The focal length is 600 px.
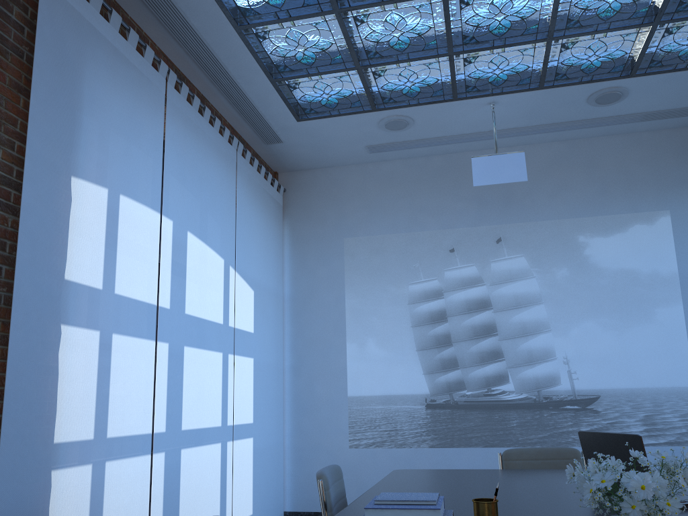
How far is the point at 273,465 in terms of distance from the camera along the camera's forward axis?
619 cm

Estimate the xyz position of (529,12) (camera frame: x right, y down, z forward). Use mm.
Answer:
(1361, -1980, 4376)

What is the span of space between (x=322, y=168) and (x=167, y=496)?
4248 millimetres

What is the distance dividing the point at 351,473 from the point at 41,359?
4.07 metres

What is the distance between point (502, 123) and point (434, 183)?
103cm

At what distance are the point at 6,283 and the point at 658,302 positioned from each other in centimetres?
575

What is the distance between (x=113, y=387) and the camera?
11.9ft

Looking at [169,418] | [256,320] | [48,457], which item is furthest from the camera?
[256,320]

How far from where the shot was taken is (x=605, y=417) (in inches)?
233

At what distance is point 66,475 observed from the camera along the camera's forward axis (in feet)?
10.4

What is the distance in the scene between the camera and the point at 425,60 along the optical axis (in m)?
4.96

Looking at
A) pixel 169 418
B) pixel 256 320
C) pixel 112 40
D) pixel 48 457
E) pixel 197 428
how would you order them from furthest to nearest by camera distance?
pixel 256 320
pixel 197 428
pixel 169 418
pixel 112 40
pixel 48 457

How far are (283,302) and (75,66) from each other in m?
3.87

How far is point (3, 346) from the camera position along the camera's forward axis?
2.91 metres

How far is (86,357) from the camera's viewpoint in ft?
11.1

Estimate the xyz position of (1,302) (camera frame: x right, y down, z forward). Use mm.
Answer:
(-1675, 99, 2912)

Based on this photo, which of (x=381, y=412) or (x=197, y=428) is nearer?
(x=197, y=428)

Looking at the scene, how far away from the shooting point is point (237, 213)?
5.71m

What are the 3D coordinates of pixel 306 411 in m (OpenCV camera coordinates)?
(-0.41, 1.44, 6.62)

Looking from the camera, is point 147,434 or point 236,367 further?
point 236,367

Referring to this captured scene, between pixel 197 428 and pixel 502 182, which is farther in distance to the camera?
pixel 502 182

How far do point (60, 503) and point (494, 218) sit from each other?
5.02 meters

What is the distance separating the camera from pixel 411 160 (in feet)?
22.6
